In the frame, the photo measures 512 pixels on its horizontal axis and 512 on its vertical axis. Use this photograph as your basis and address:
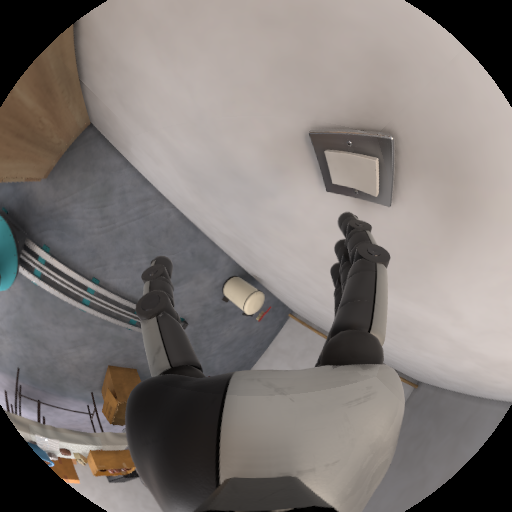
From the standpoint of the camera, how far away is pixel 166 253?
1219 mm

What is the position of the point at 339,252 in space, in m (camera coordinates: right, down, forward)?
(0.062, -0.003, 0.122)

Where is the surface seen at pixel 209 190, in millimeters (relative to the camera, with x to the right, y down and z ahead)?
(-136, -191, 484)

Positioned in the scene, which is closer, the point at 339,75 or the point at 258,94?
the point at 339,75

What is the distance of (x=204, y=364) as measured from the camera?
1.98m

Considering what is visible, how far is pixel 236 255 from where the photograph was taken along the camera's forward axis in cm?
133.4

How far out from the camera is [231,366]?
2471 millimetres

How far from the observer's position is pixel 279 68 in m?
0.10

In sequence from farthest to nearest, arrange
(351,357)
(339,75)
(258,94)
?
1. (258,94)
2. (339,75)
3. (351,357)

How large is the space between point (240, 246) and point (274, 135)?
0.76m

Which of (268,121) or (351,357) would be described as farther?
(268,121)

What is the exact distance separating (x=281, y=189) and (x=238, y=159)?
0.09 metres

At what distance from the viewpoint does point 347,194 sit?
184mm

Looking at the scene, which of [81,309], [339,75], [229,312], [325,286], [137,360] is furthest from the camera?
[229,312]

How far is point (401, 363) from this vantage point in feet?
3.35

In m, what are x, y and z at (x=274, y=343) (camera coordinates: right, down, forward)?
(0.355, 1.677, 3.125)

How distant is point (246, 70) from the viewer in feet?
0.36

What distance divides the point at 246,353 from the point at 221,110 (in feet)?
9.98

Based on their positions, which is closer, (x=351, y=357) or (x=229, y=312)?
(x=351, y=357)

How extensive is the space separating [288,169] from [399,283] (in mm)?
291

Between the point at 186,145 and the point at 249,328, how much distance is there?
243.7cm

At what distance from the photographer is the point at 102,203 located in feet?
2.53

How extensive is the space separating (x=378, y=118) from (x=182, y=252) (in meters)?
1.40
